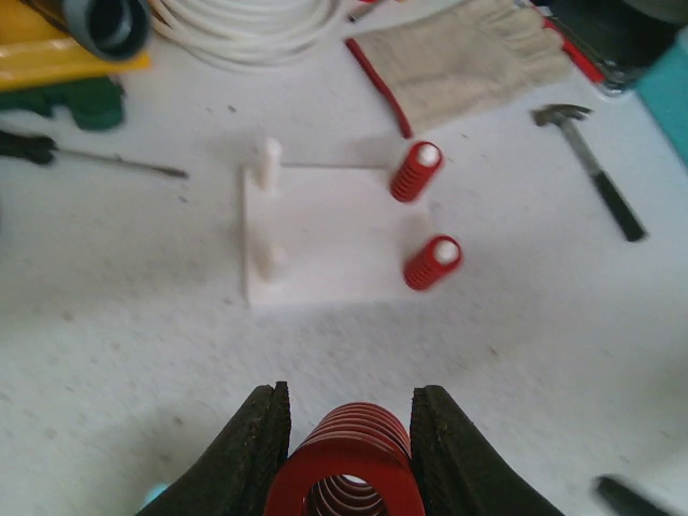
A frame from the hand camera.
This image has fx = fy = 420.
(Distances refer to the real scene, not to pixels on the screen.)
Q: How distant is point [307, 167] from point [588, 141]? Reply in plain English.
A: The 3D distance between point [588, 141] and point [307, 167] comes to 12.6 inches.
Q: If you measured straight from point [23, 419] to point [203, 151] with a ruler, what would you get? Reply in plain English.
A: The Euclidean distance from point [23, 419] to point [203, 151] measures 9.4 inches.
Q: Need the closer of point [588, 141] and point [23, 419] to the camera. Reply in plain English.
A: Depth-wise, of point [588, 141] and point [23, 419], the nearer is point [23, 419].
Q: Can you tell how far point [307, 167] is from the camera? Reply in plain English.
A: From the lens, point [307, 167] is about 14.9 inches away.
